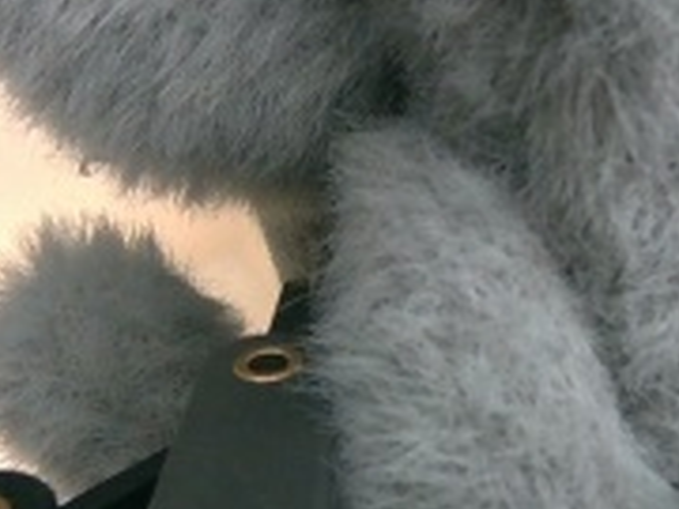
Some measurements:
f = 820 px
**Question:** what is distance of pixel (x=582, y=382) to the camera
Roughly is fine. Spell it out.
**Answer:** three inches

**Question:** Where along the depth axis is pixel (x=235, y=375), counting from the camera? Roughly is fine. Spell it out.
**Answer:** three inches

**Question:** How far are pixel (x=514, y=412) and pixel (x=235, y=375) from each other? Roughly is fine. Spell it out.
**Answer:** one inch

